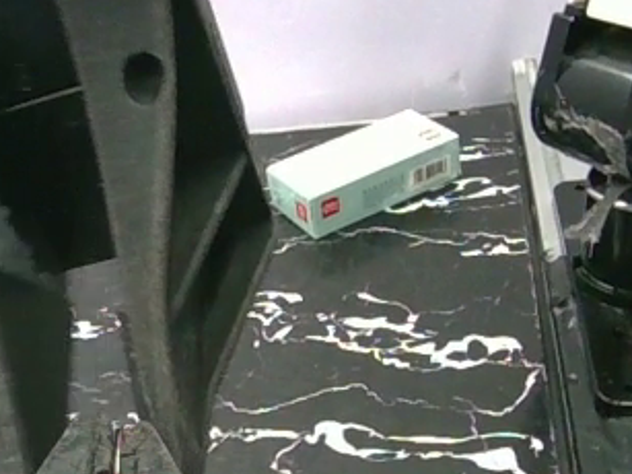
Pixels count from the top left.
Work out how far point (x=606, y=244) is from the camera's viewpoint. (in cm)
about 48 cm
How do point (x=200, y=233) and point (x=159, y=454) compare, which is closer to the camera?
point (x=159, y=454)
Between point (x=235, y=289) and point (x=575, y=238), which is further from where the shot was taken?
point (x=575, y=238)
